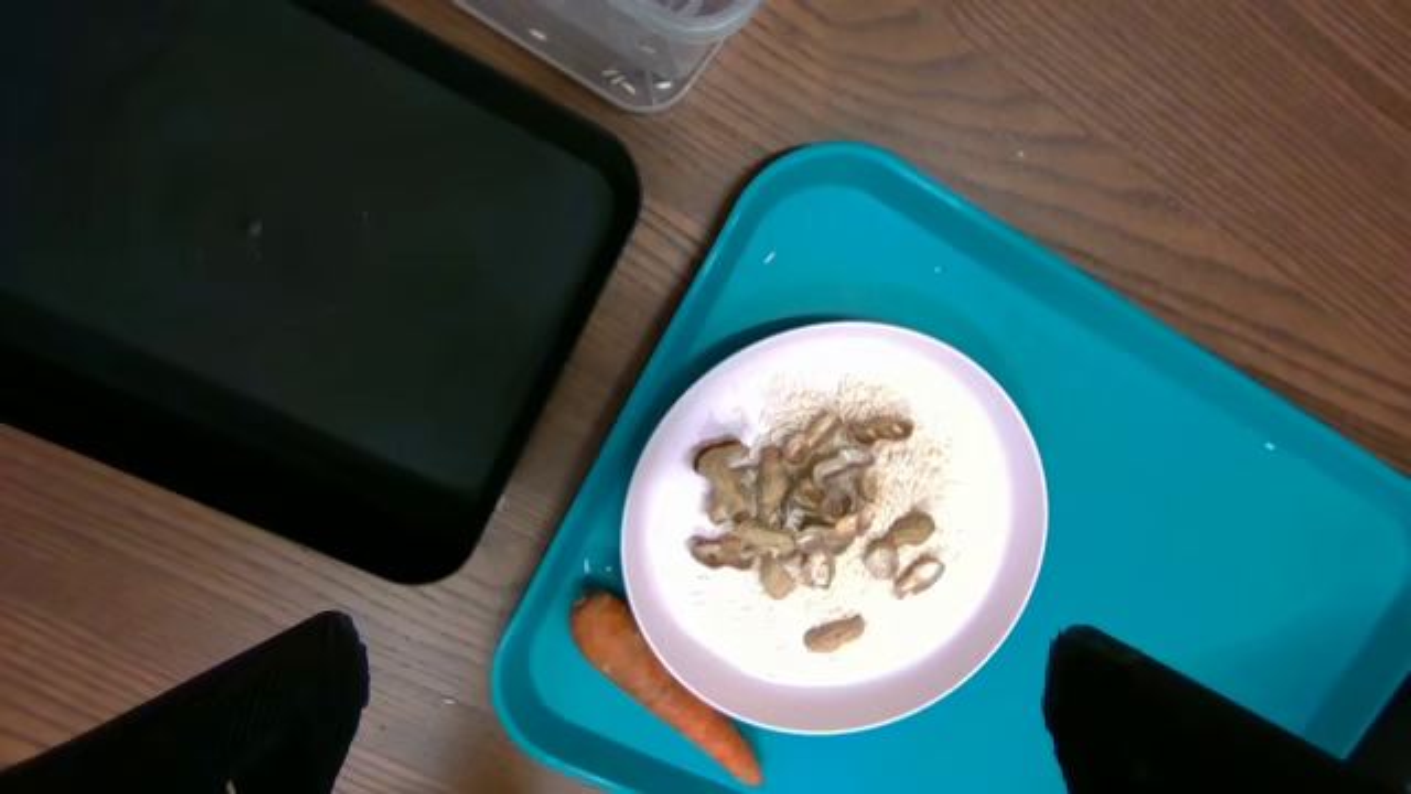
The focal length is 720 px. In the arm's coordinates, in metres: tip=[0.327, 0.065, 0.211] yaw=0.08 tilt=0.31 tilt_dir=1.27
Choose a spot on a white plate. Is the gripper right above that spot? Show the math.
White plate: pixel (790, 691)
Going straight down, the gripper lands at: (647, 396)
Offset right in the picture ≈ 0.066 m
Offset up in the picture ≈ -0.139 m
Picture right, in the arm's axes = (cos(yaw), sin(yaw)) = (cos(0.08), sin(0.08)) = (0.997, 0.080)
Picture up, in the arm's axes = (-sin(yaw), cos(yaw)) = (-0.080, 0.997)
Move = offset right × picture right + offset up × picture up = 0.066 × (0.997, 0.080) + (-0.139) × (-0.080, 0.997) = (0.077, -0.133) m
Target = tip + move = (0.327, 0.065) + (0.077, -0.133) = (0.404, -0.068) m
Distance to move = √(0.077² + (-0.133)²) = 0.154 m
Lined up (within 0.02 m)? 0.154 ≥ 0.02, so no
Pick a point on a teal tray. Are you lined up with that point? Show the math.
Teal tray: pixel (1226, 559)
Going straight down, the gripper lands at: (647, 396)
Offset right in the picture ≈ 0.286 m
Offset up in the picture ≈ -0.085 m
Picture right, in the arm's axes = (cos(yaw), sin(yaw)) = (cos(0.08), sin(0.08)) = (0.997, 0.080)
Picture up, in the arm's axes = (-sin(yaw), cos(yaw)) = (-0.080, 0.997)
Move = offset right × picture right + offset up × picture up = 0.286 × (0.997, 0.080) + (-0.085) × (-0.080, 0.997) = (0.292, -0.062) m
Target = tip + move = (0.327, 0.065) + (0.292, -0.062) = (0.619, 0.003) m
Distance to move = √(0.292² + (-0.062)²) = 0.299 m
Lined up (within 0.02 m)? 0.299 ≥ 0.02, so no
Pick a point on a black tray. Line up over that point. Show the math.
Black tray: pixel (316, 223)
Going straight down, the gripper lands at: (647, 396)
Offset right in the picture ≈ -0.129 m
Offset up in the picture ≈ 0.068 m
Picture right, in the arm's axes = (cos(yaw), sin(yaw)) = (cos(0.08), sin(0.08)) = (0.997, 0.080)
Picture up, in the arm's axes = (-sin(yaw), cos(yaw)) = (-0.080, 0.997)
Move = offset right × picture right + offset up × picture up = -0.129 × (0.997, 0.080) + 0.068 × (-0.080, 0.997) = (-0.134, 0.057) m
Target = tip + move = (0.327, 0.065) + (-0.134, 0.057) = (0.193, 0.122) m
Distance to move = √((-0.134)² + 0.057²) = 0.146 m
Lined up before the move (within 0.02 m)? 0.146 ≥ 0.02, so no
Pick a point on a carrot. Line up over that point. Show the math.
Carrot: pixel (609, 640)
Going straight down, the gripper lands at: (647, 396)
Offset right in the picture ≈ -0.016 m
Offset up in the picture ≈ -0.100 m
Picture right, in the arm's axes = (cos(yaw), sin(yaw)) = (cos(0.08), sin(0.08)) = (0.997, 0.080)
Picture up, in the arm's axes = (-sin(yaw), cos(yaw)) = (-0.080, 0.997)
Move = offset right × picture right + offset up × picture up = -0.016 × (0.997, 0.080) + (-0.100) × (-0.080, 0.997) = (-0.008, -0.101) m
Target = tip + move = (0.327, 0.065) + (-0.008, -0.101) = (0.319, -0.036) m
Distance to move = √((-0.008)² + (-0.101)²) = 0.101 m
Lined up before the move (within 0.02 m)? 0.101 ≥ 0.02, so no
